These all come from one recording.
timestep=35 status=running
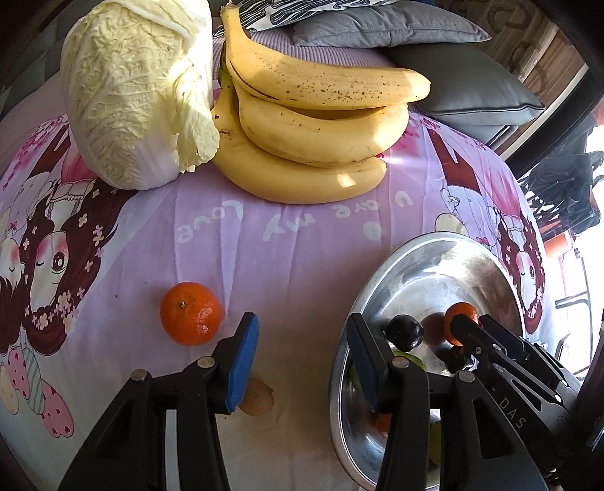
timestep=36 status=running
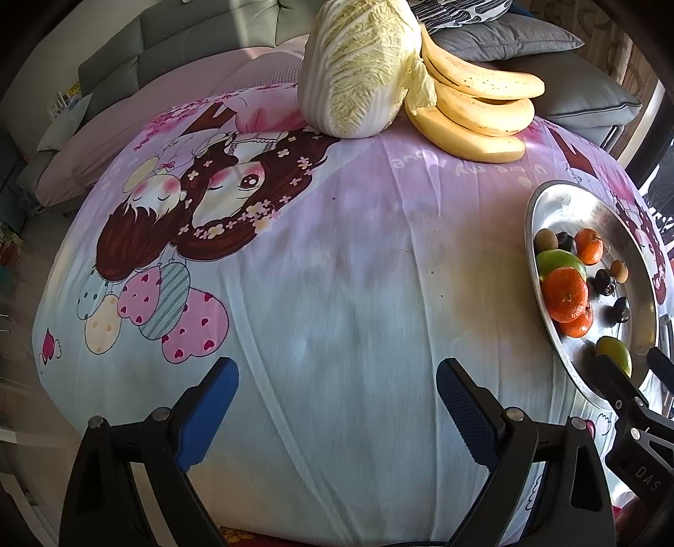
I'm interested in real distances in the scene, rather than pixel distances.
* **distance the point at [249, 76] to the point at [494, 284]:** 60 centimetres.
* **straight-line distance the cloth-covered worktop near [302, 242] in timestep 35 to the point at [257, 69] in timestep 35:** 13 centimetres.
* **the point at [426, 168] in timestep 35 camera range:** 24 centimetres.
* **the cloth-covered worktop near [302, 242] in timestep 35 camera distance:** 18 centimetres.
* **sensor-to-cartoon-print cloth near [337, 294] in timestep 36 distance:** 18 centimetres.
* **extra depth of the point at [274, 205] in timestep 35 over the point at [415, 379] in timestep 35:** 12 centimetres.
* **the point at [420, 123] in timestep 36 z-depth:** 22 centimetres.
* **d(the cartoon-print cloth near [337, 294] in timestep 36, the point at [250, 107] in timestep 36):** 34 centimetres.
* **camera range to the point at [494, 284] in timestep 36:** 18 centimetres.
